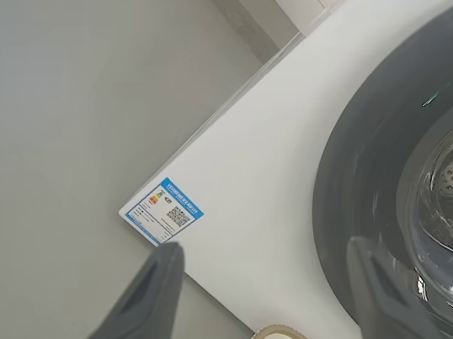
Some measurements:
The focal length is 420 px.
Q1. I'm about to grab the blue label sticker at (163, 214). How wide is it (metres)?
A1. Around 0.06 m

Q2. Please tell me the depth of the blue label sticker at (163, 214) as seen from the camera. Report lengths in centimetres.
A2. Around 52 cm

